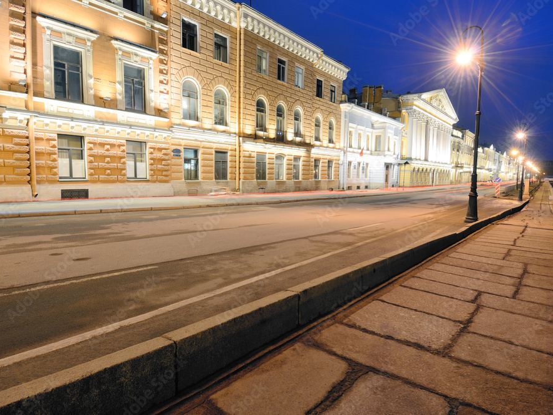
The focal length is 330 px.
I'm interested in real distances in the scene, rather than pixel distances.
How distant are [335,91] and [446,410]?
35558 mm

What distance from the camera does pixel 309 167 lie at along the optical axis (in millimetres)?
31246

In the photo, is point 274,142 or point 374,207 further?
point 274,142

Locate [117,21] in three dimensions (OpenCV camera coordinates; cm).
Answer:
(-866, -1017, 1800)

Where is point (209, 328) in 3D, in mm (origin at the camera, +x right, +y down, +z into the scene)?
(-570, 1037, 2807)

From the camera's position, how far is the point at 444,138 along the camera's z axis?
223 ft

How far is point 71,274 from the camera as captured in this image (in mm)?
5272

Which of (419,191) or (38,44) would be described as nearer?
(38,44)

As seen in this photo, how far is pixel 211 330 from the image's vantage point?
2828 mm

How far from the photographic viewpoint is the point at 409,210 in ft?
54.5

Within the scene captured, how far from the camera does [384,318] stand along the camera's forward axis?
4.06 m

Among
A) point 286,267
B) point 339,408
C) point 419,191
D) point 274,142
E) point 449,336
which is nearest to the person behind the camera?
point 339,408

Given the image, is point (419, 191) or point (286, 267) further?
point (419, 191)

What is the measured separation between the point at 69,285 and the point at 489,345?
215 inches

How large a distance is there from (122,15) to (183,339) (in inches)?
818

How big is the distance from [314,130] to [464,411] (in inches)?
1229

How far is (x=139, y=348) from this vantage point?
243 cm

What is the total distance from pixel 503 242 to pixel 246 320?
350 inches

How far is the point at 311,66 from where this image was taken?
30868 millimetres

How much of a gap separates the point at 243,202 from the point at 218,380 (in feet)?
51.3

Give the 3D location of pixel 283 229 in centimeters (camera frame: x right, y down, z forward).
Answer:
(22, 68, 994)

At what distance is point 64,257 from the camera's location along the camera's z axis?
6301mm

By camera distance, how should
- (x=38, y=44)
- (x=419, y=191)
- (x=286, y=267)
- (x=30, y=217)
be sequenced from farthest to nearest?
(x=419, y=191) > (x=38, y=44) > (x=30, y=217) > (x=286, y=267)
